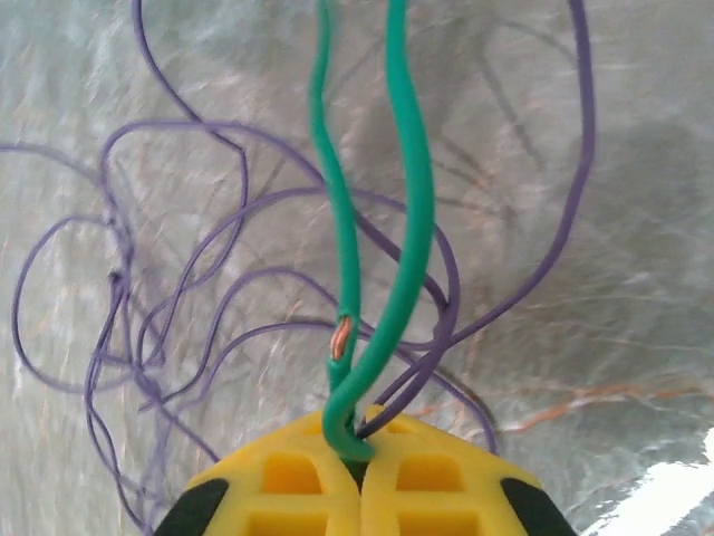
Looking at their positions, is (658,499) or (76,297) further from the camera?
(76,297)

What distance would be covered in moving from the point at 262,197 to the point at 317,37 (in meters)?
0.05

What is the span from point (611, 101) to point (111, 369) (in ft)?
0.69

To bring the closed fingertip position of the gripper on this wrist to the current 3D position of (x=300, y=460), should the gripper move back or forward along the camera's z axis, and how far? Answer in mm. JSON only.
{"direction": "back", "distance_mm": 22}

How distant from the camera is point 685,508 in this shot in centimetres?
9.5

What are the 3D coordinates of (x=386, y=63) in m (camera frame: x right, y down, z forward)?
(0.006, -0.050, 0.108)

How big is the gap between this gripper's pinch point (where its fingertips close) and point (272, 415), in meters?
0.07

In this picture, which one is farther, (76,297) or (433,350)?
(76,297)

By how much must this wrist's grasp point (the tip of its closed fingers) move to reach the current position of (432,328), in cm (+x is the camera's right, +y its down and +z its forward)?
(1.8, -1.8, 2.3)

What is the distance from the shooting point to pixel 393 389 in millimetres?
123

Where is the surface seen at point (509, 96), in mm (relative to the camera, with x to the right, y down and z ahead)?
(33, -38, 98)

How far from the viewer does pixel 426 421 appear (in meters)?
0.12

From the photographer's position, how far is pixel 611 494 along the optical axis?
102mm

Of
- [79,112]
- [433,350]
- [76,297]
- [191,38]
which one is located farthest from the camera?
[76,297]

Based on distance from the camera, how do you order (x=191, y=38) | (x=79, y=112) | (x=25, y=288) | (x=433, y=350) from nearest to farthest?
(x=433, y=350), (x=191, y=38), (x=79, y=112), (x=25, y=288)

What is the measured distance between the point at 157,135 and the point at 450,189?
0.354ft

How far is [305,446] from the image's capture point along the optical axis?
74 mm

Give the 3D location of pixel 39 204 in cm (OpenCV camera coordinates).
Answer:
(-14.7, -2.7, 19.7)

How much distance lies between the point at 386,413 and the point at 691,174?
0.08 m

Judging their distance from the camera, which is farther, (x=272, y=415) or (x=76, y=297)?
(x=76, y=297)

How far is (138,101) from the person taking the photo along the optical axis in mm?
155

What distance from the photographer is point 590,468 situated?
103 millimetres

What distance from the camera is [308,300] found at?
13.4cm

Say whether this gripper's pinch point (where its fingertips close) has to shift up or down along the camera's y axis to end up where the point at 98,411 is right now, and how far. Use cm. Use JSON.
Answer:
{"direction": "down", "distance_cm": 3.4}

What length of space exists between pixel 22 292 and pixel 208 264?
135mm

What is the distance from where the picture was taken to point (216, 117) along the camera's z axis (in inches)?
5.49

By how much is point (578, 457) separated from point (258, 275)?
0.10 meters
